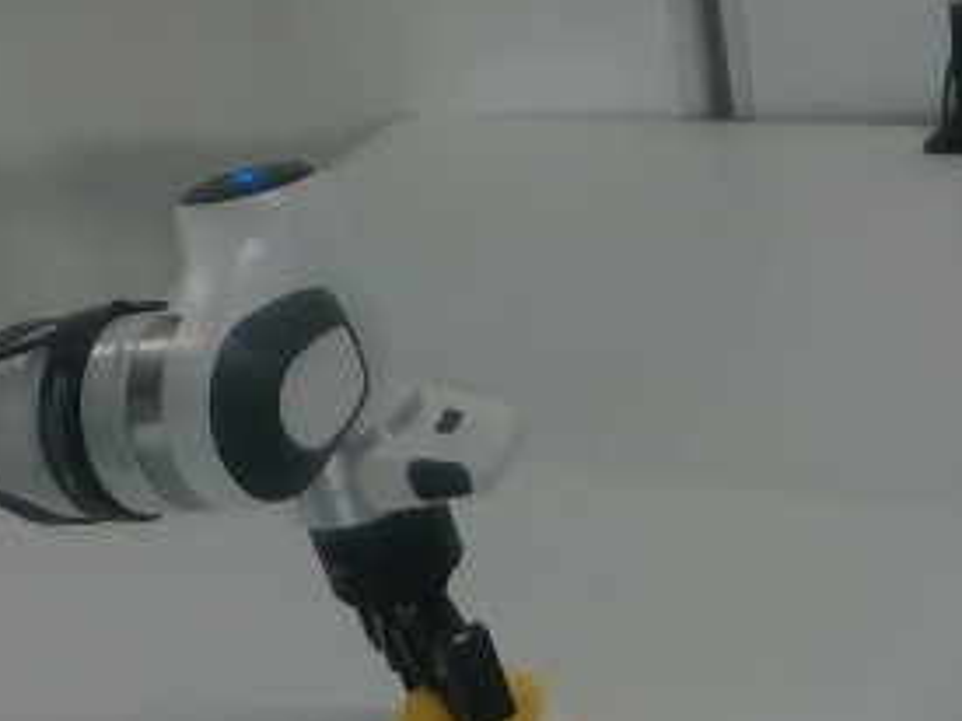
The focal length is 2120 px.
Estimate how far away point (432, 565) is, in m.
1.104
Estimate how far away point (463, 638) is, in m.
1.091
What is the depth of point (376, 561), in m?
1.090
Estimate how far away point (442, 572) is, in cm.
110.9
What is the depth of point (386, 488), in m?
1.060
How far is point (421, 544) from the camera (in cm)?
109.6
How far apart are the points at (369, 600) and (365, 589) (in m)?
0.007
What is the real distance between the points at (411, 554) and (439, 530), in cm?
2.2
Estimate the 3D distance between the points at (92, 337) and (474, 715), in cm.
28.0
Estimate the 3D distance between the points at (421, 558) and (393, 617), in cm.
6.1
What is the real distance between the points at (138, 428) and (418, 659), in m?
0.235
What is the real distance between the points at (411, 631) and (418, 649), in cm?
1.0
